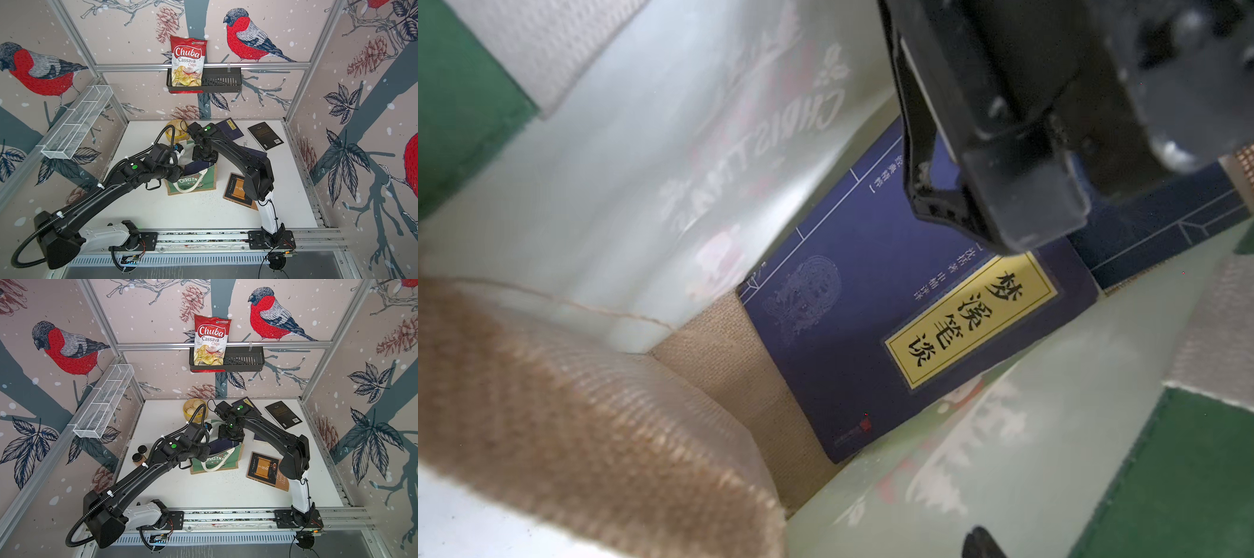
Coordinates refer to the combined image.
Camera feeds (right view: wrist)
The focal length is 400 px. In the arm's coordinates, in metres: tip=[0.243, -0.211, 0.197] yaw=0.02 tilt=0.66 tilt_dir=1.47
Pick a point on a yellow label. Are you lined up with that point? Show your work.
Yellow label: pixel (972, 320)
Spot straight below the gripper: (844, 452)
Error right in the picture ≈ 0.072 m
Error up in the picture ≈ 0.076 m
Picture right, in the arm's axes = (cos(yaw), sin(yaw)) = (cos(0.02), sin(0.02)) = (1.000, 0.020)
Picture up, in the arm's axes = (-sin(yaw), cos(yaw)) = (-0.020, 1.000)
Move = error right × picture right + error up × picture up = 0.072 × (1.000, 0.020) + 0.076 × (-0.020, 1.000) = (0.070, 0.077) m
New position = tip + move = (0.243, -0.211) + (0.070, 0.077) = (0.313, -0.134) m
Length of the move = √(0.070² + 0.077²) = 0.104 m
Lined up (within 0.02 m)? 0.104 ≥ 0.02, so no
